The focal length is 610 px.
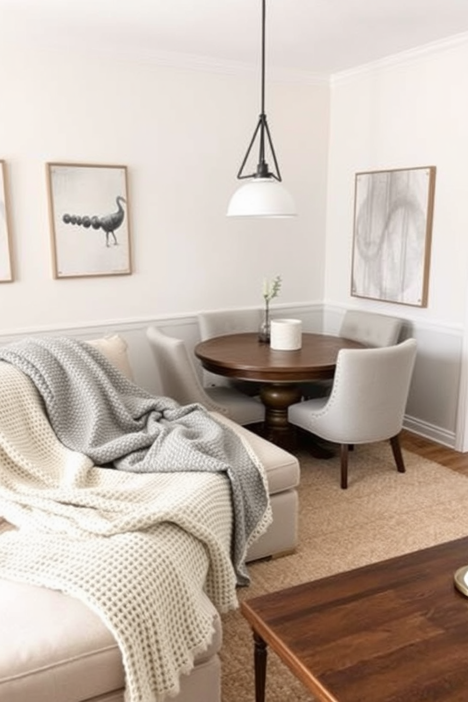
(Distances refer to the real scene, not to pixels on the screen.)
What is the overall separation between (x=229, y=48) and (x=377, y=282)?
177 cm

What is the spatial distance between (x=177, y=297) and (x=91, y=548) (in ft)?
8.56

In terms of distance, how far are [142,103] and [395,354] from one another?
2.21 m

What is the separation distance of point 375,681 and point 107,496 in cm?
105

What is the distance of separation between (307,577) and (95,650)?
1.18 m

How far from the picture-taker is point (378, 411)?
10.5 feet

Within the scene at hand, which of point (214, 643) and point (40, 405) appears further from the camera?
point (40, 405)

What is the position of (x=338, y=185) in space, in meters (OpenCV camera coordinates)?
(0.77, -1.22, 4.49)

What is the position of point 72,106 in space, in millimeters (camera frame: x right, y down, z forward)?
(-953, -1447, 3604)

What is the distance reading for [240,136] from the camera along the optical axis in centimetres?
415

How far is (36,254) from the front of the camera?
366 cm

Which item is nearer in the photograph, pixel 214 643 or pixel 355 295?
pixel 214 643

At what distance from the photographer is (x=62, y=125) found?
11.8ft

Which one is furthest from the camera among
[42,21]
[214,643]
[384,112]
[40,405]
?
[384,112]

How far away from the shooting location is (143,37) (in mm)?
3496

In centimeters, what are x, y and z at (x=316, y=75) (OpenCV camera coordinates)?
(58, -195, 431)

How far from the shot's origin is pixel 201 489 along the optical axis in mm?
2127

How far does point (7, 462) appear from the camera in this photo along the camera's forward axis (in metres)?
2.27

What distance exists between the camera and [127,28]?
3.33 meters

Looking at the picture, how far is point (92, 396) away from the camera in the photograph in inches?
102

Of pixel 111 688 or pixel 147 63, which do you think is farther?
pixel 147 63

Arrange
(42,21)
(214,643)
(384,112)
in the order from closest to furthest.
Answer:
(214,643), (42,21), (384,112)

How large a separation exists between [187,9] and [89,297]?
1738 millimetres
